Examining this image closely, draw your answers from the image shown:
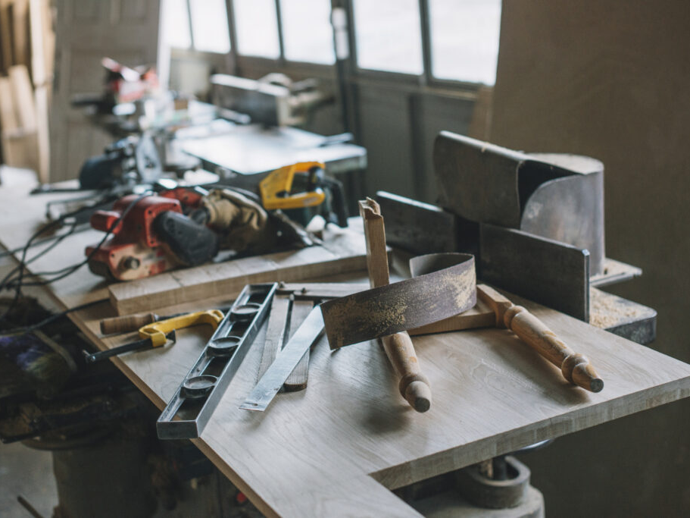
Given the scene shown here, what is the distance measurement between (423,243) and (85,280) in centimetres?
84

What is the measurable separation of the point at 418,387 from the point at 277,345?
35 cm

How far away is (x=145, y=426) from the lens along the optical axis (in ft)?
6.58

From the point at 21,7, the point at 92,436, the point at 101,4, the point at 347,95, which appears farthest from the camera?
the point at 21,7

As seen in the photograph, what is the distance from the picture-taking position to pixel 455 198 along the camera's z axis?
174 centimetres

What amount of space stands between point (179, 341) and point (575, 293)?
0.78 metres

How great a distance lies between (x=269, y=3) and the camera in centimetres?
535

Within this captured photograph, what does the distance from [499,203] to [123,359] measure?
0.83m

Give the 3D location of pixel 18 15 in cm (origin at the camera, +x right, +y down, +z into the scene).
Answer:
(-276, -206, 635)

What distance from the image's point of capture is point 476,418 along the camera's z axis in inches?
44.4

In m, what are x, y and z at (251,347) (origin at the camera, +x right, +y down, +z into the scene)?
(-0.18, 0.17, 1.42)

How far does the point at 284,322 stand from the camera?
148 cm

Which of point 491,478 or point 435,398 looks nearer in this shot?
point 435,398

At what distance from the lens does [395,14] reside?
4107mm

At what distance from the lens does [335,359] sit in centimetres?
135

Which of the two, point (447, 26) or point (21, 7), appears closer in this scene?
point (447, 26)

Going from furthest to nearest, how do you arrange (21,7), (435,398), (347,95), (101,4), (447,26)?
(21,7)
(101,4)
(347,95)
(447,26)
(435,398)

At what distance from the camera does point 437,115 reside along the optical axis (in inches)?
154

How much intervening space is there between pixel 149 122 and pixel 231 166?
0.73 meters

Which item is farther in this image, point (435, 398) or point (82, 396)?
point (82, 396)

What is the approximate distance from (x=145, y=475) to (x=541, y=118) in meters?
1.53

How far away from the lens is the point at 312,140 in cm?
369

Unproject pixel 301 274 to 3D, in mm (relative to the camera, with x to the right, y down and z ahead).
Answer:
(-105, 38, 1810)
